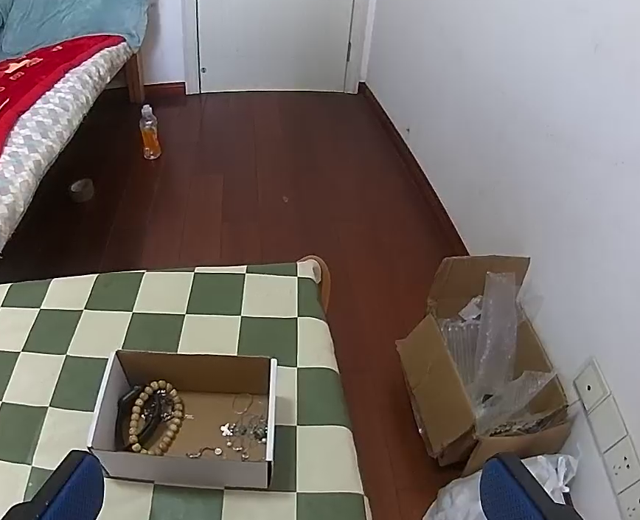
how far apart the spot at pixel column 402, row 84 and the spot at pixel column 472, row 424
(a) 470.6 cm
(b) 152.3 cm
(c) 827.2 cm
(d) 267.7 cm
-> b
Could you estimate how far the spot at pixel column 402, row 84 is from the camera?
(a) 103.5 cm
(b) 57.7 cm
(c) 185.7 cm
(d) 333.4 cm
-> c
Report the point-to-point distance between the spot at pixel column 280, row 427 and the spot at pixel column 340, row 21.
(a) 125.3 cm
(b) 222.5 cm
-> b
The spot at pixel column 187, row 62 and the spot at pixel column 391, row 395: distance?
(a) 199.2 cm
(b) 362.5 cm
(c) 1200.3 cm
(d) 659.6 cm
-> a
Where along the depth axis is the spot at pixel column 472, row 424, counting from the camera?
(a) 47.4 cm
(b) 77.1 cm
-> b
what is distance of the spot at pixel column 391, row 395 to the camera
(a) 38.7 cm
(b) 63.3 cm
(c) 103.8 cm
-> c
